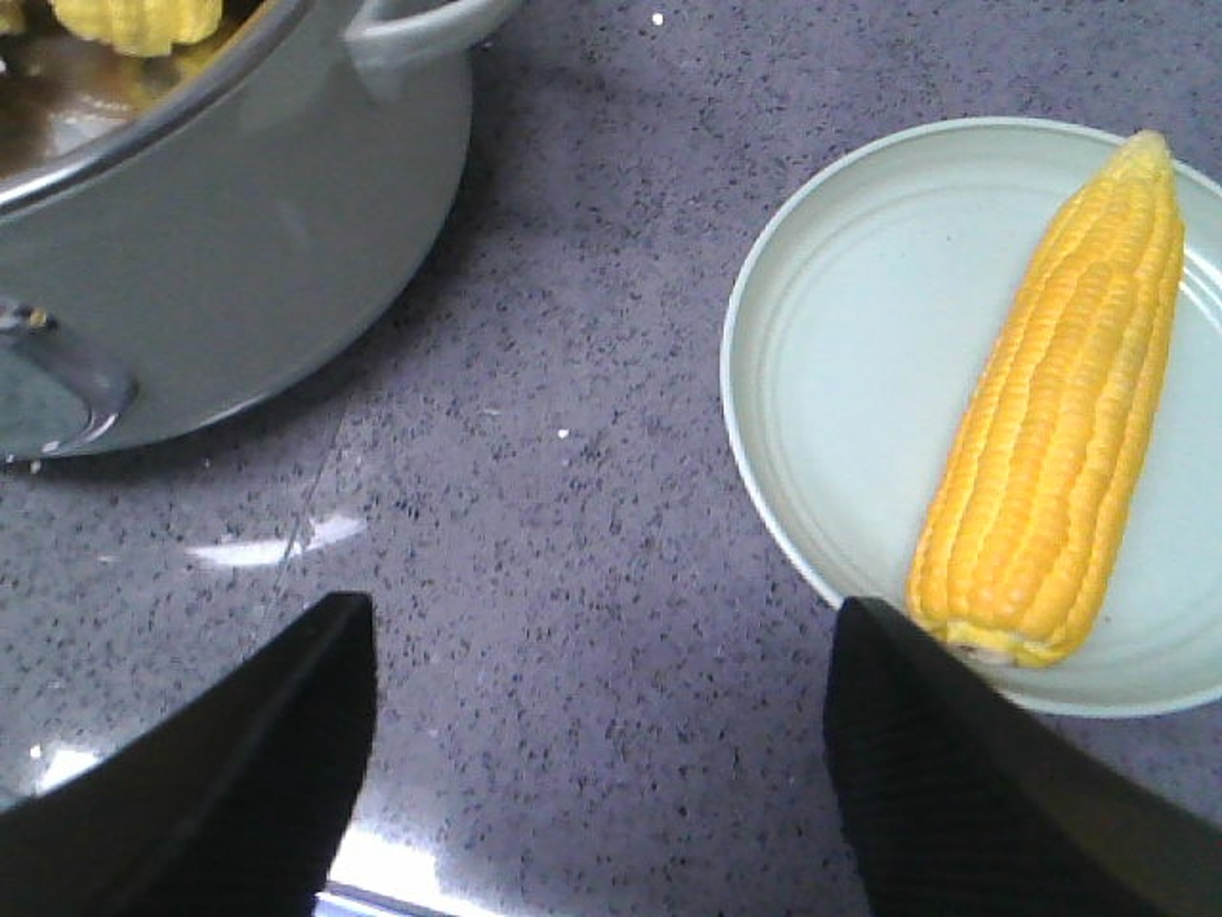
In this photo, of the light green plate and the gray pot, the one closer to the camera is the gray pot.
